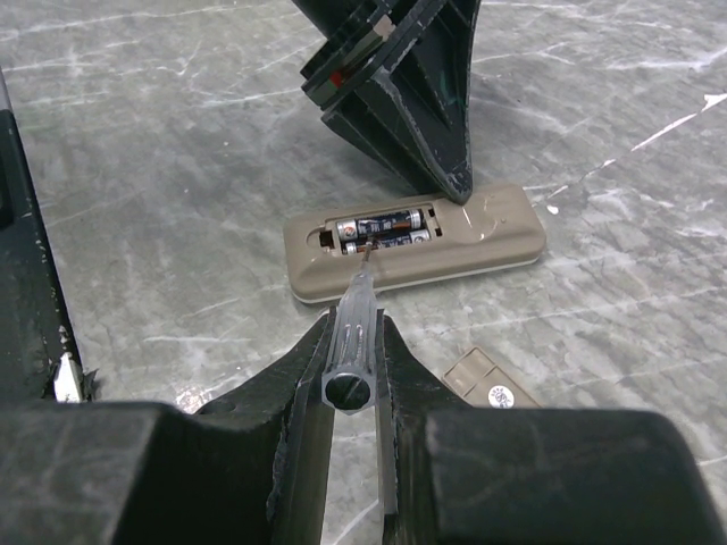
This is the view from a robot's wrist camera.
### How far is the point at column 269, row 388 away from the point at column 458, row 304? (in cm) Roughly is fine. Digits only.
15

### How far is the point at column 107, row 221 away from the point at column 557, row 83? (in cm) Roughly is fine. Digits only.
31

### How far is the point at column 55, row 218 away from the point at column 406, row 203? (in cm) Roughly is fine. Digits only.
21

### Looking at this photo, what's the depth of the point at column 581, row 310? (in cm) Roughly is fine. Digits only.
22

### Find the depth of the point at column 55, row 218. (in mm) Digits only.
264

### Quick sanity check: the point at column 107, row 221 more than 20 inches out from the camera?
Nope

